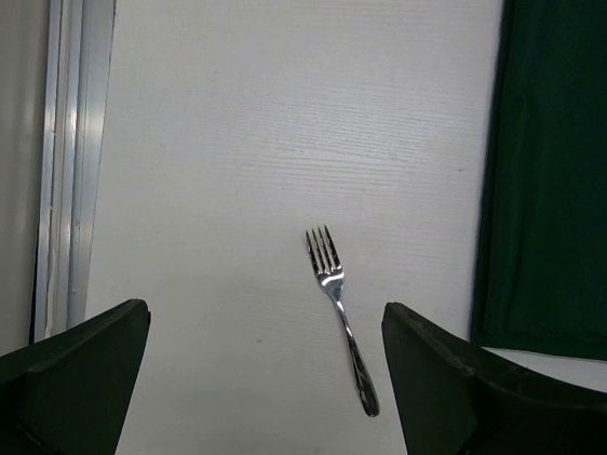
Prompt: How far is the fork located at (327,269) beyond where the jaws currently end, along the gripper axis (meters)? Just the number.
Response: 0.138

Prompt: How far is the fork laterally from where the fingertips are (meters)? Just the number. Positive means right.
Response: 0.046

